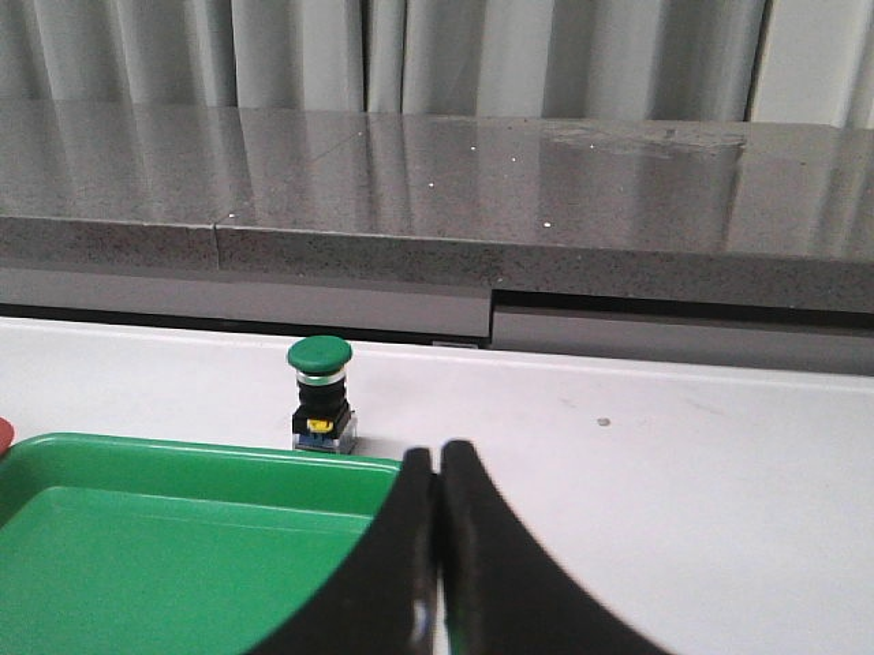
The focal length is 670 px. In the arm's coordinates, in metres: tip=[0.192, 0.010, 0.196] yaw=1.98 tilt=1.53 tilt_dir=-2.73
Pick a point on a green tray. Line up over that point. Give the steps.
Green tray: at (138, 545)
Spot straight below the gripper: below the picture
Offset right in the picture: about -0.157 m
Offset up in the picture: about 0.185 m
Picture right, in the arm's axes = (cos(yaw), sin(yaw)) = (cos(1.98), sin(1.98)) = (-0.398, 0.917)
Picture up, in the arm's axes = (-sin(yaw), cos(yaw)) = (-0.917, -0.398)
Move = offset right * picture right + offset up * picture up = -0.157 * (-0.398, 0.917) + 0.185 * (-0.917, -0.398) = (-0.107, -0.218) m
Goal = tip + move = (0.192, 0.010) + (-0.107, -0.218) = (0.085, -0.208) m
Distance to move = sqrt((-0.107)^2 + (-0.218)^2) = 0.243 m
Lined up before the move (within 0.02 m)? 0.243 >= 0.02, so no
